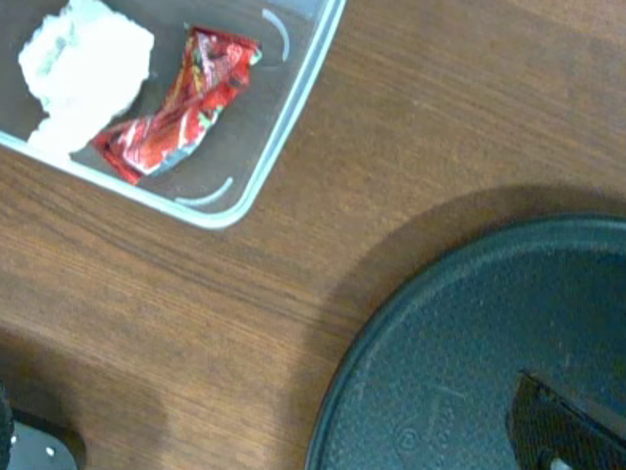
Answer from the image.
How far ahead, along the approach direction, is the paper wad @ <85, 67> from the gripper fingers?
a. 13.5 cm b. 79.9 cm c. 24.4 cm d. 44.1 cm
c.
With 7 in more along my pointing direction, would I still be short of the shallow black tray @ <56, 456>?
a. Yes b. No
b.
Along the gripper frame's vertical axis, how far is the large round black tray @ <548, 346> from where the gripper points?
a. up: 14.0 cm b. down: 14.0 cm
b.
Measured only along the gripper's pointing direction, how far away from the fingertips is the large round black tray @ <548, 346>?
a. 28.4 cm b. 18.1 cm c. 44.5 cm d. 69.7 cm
b.
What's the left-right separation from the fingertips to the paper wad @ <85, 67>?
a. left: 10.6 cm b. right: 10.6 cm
a.
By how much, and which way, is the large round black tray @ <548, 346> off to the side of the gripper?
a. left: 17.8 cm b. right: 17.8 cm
b.
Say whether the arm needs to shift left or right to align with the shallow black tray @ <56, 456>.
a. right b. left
b.
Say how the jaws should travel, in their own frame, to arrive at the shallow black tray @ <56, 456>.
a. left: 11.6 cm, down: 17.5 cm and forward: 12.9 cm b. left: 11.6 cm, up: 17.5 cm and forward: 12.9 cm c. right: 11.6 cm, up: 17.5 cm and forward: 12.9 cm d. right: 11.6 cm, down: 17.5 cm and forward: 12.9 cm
a.
